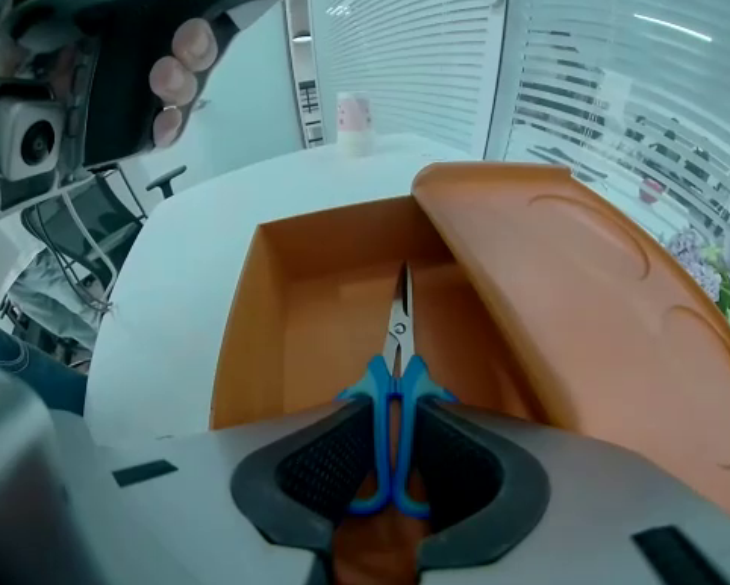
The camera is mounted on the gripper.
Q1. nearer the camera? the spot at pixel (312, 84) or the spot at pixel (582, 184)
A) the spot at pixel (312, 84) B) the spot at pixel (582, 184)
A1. B

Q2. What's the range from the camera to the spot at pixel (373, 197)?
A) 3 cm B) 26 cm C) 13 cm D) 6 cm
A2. B

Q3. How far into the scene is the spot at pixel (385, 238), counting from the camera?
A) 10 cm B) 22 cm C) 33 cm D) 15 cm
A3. D

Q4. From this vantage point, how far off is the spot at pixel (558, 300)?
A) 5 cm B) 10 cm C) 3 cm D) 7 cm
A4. D

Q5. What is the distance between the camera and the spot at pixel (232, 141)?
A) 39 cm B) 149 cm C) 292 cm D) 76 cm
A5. B

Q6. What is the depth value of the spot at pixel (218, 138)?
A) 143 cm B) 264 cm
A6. A

